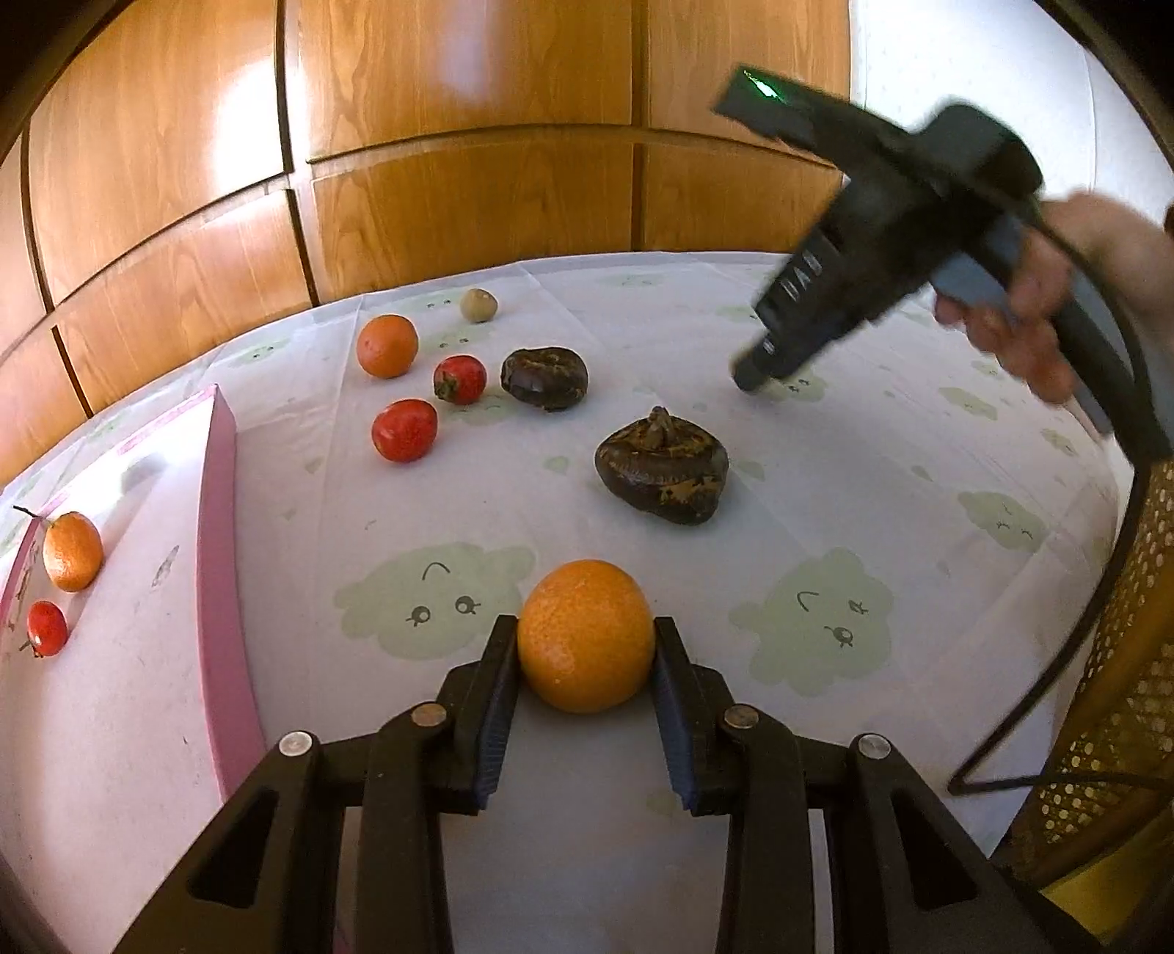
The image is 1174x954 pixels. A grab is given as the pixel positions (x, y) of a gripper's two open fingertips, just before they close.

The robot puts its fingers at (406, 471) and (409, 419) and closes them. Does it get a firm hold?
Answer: Yes

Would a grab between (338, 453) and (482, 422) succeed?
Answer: Yes

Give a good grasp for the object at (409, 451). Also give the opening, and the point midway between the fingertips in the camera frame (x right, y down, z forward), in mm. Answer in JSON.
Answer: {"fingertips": [[340, 462], [479, 423]], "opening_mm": 66, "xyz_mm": [-77, -31, 187]}

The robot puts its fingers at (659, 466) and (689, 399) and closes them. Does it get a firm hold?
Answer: No

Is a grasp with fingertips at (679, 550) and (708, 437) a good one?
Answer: Yes

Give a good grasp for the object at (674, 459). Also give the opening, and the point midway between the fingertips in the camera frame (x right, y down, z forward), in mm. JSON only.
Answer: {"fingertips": [[572, 440], [737, 552]], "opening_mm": 81, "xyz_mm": [23, -8, 160]}

